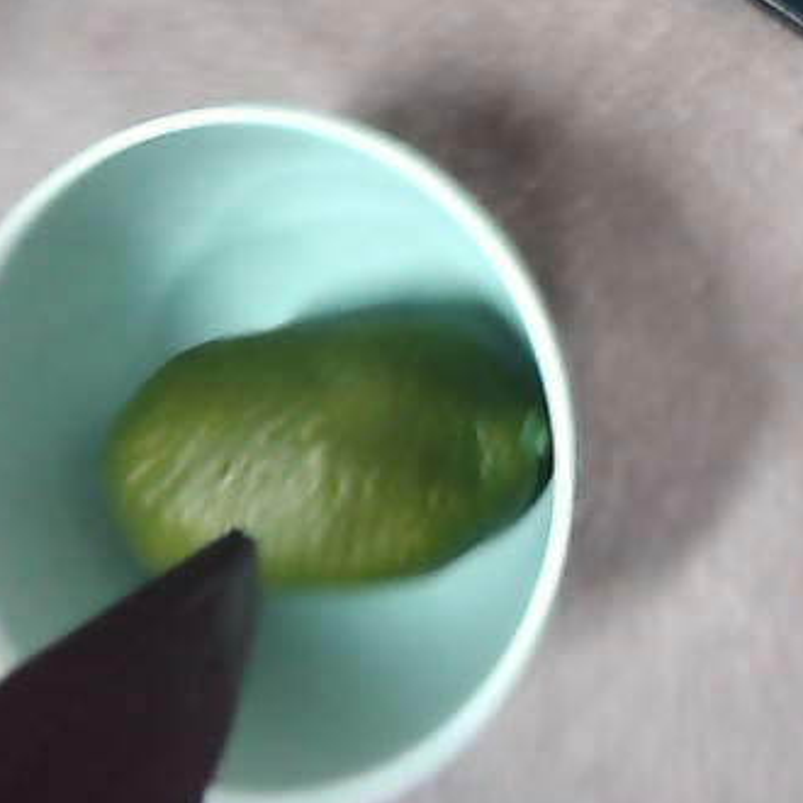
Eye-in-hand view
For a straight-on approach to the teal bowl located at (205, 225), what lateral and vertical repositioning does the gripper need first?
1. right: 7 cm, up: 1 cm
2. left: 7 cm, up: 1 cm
2
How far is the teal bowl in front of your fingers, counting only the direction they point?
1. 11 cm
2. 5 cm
1
